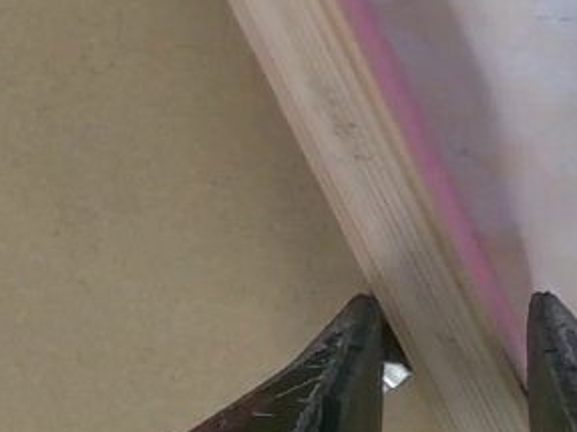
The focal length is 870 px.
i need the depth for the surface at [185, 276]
6.8 inches or so.
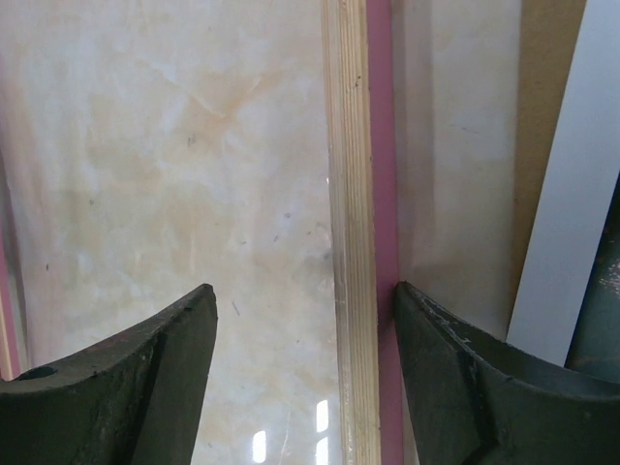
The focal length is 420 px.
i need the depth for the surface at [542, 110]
4.6 inches or so.
